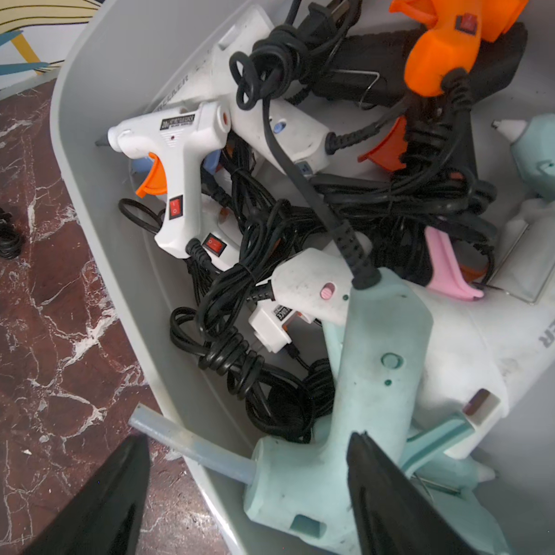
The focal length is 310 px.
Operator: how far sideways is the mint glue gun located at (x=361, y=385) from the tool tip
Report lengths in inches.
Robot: Right: 2.1 inches
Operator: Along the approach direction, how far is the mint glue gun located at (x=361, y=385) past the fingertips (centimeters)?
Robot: 4.5 centimeters
